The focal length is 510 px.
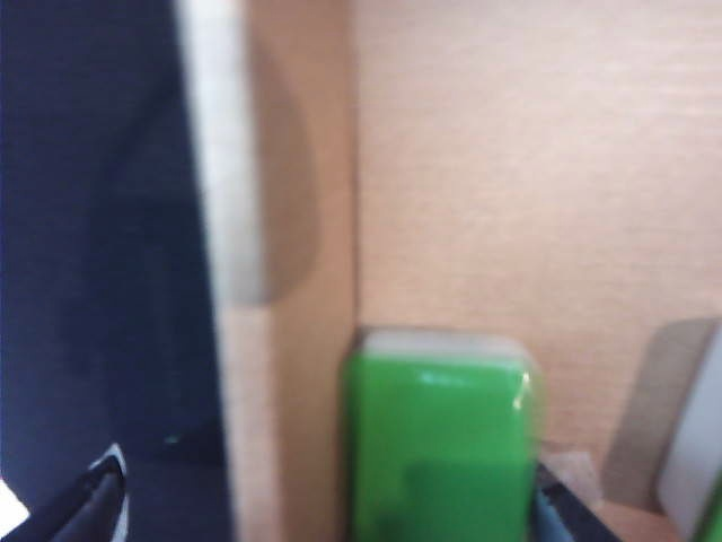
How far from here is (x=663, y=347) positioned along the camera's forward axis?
0.350 ft

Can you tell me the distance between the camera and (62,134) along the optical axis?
4.37 inches

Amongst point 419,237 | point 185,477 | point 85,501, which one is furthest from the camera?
point 185,477

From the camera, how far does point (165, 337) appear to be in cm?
12.1

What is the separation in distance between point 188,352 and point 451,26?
0.091m

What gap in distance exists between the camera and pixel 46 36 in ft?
0.347

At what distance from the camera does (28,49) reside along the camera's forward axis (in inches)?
4.20

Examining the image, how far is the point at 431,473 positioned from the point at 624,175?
0.218 feet

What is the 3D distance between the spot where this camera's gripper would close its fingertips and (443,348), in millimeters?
33

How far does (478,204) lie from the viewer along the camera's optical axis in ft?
0.338

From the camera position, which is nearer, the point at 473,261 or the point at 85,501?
the point at 85,501

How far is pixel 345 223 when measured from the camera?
0.324ft

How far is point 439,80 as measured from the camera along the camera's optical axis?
0.320 feet

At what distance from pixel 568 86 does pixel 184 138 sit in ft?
0.253

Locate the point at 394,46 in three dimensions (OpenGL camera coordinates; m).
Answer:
(0.004, 0.042, -0.097)

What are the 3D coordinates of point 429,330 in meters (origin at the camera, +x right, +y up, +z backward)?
(0.013, -0.013, -0.112)

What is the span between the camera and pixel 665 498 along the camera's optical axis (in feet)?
0.370

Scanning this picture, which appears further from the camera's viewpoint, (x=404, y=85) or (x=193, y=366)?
(x=193, y=366)

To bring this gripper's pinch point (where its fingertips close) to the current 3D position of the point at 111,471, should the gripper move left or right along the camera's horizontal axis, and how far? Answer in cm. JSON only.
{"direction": "left", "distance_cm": 3.6}

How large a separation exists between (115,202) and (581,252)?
0.328 ft

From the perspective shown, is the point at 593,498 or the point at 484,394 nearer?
the point at 484,394

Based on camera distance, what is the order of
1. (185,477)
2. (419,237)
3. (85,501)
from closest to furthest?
1. (85,501)
2. (419,237)
3. (185,477)

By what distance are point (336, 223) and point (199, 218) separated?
3.8 cm

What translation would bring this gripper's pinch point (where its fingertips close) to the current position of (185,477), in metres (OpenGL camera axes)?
(-0.038, -0.014, -0.037)

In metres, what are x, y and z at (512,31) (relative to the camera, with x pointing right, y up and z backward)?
(0.026, 0.044, -0.094)

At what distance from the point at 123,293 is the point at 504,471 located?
0.299 ft

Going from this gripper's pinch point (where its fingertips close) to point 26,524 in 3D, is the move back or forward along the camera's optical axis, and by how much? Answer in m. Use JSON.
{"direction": "back", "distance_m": 0.018}
